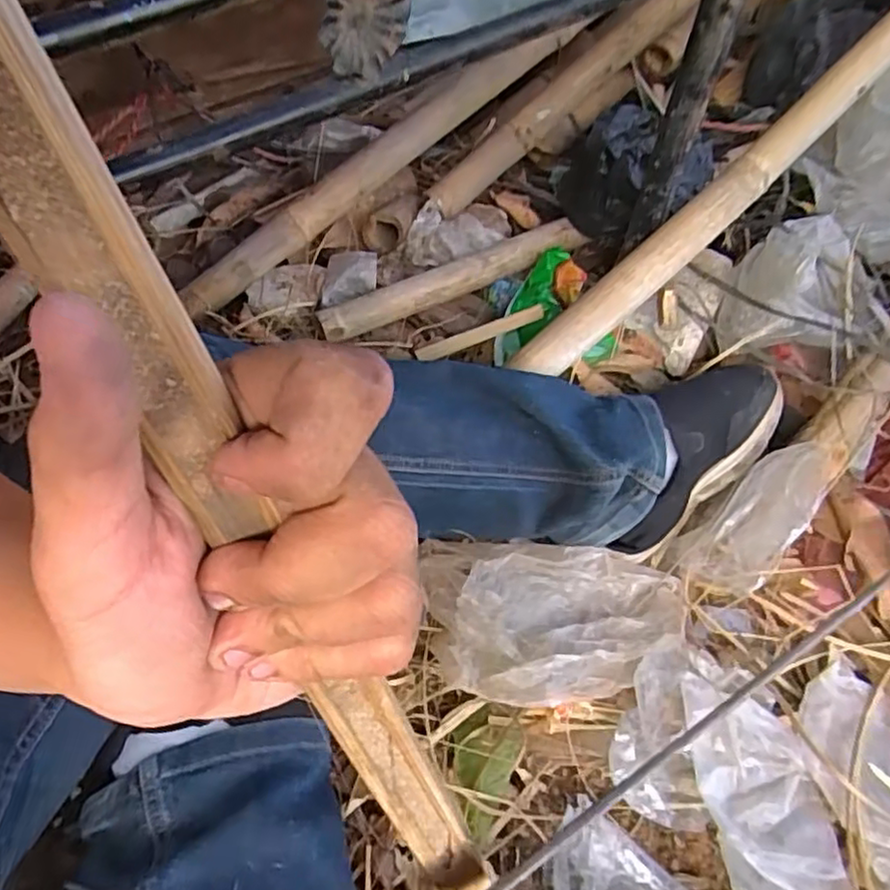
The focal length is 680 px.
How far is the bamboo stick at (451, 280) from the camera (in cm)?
74.1
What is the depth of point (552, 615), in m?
0.518
